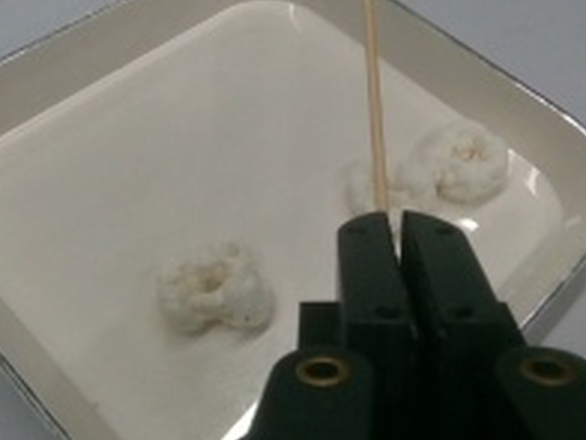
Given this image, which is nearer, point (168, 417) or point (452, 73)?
point (168, 417)

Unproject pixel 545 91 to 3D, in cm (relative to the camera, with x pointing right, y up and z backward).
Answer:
(8.4, 4.3, -21.3)

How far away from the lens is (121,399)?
150mm

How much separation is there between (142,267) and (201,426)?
0.045m

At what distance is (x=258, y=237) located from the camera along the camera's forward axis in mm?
175

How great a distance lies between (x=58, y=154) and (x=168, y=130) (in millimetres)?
32

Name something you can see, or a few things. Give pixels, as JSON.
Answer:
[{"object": "thin wooden skewer", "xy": [372, 67]}]

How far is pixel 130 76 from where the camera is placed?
0.677ft

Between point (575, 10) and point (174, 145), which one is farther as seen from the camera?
point (575, 10)

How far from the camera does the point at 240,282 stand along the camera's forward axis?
0.156 meters

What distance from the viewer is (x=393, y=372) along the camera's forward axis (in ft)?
0.243

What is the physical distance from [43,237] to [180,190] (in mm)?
38

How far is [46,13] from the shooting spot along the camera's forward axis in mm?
225

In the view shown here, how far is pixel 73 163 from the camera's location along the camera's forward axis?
187 mm

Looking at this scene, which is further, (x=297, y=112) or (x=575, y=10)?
(x=575, y=10)

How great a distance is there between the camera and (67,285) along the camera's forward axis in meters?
0.166

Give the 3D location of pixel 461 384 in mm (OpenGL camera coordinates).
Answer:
(19, -18, -70)

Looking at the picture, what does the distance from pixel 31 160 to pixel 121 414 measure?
0.080 m
